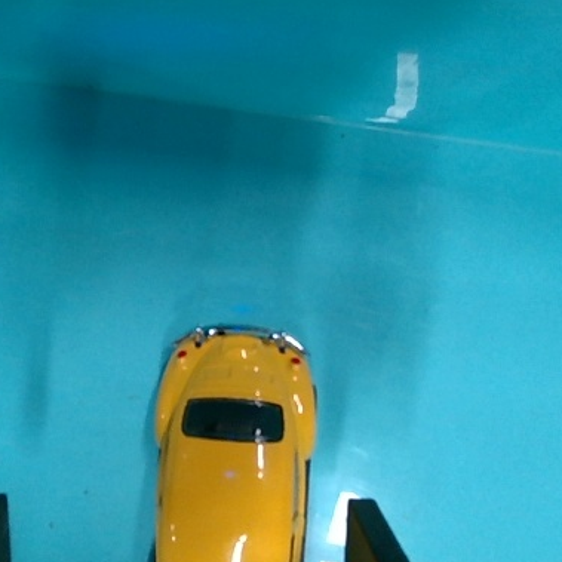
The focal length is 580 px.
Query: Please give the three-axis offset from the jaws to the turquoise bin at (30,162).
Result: Left 50 mm, up 102 mm, forward 32 mm.
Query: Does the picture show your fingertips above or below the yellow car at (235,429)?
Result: Below.
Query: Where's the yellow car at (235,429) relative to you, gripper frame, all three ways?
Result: Right 15 mm, up 27 mm, back 8 mm.
